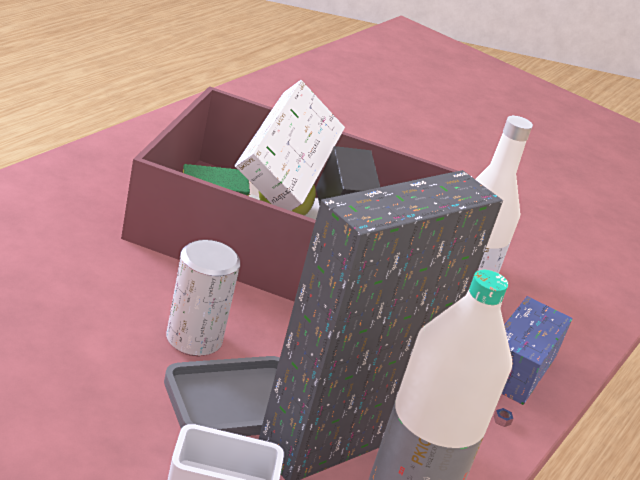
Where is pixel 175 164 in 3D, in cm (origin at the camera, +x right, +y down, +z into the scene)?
(-20.0, -10.4, 151.9)

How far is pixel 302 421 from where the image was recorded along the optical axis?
1083 millimetres

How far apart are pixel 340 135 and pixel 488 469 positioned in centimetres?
54.6

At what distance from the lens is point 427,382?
967 millimetres

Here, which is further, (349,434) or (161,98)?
(161,98)

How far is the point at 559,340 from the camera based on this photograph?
135.8 cm

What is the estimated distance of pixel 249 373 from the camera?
1251 millimetres

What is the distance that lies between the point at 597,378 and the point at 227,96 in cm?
63.9

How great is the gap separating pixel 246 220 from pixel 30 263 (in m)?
0.267

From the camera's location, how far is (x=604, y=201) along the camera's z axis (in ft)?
5.986

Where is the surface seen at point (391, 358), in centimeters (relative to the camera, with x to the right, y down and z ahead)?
(7.2, 12.0, 110.9)

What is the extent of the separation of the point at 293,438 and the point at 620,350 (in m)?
0.563

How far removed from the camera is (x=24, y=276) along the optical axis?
4.307 feet

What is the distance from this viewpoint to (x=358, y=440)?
3.811 ft

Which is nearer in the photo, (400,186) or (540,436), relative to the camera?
(400,186)

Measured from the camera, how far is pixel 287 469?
1120 millimetres

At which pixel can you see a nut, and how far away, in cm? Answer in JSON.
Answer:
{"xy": [503, 417], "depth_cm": 127.6}
